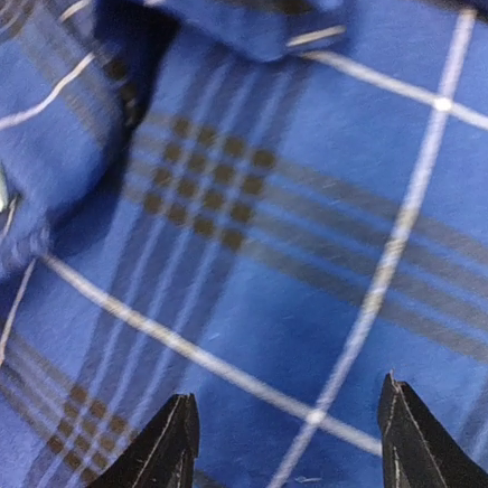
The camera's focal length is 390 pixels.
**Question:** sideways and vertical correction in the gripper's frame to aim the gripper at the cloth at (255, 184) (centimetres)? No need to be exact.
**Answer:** left: 1 centimetre; up: 4 centimetres

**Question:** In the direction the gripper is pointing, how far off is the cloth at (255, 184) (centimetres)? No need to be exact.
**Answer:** 5 centimetres

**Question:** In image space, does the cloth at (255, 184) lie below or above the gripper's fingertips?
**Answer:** above

